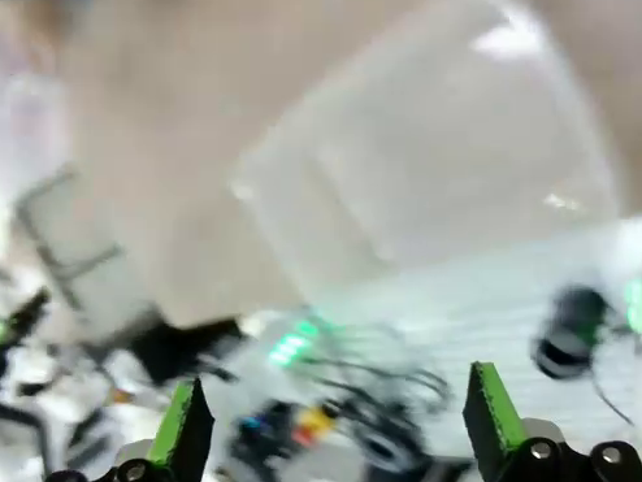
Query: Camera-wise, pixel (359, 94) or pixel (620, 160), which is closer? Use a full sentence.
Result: Of pixel (359, 94) and pixel (620, 160), the one in front from the camera's view is pixel (620, 160).
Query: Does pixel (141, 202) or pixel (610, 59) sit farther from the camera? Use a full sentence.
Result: Comparing how far pixel (141, 202) and pixel (610, 59) are from the camera, the farther is pixel (141, 202).
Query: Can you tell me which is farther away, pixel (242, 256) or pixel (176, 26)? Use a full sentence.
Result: Comparing pixel (176, 26) and pixel (242, 256), the more distant object is pixel (242, 256).
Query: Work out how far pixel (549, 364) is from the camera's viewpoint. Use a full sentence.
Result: The distance from the camera to pixel (549, 364) is 0.52 m.
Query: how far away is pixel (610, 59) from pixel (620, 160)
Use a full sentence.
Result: As the crow flies, pixel (620, 160) to pixel (610, 59) is 0.08 m.
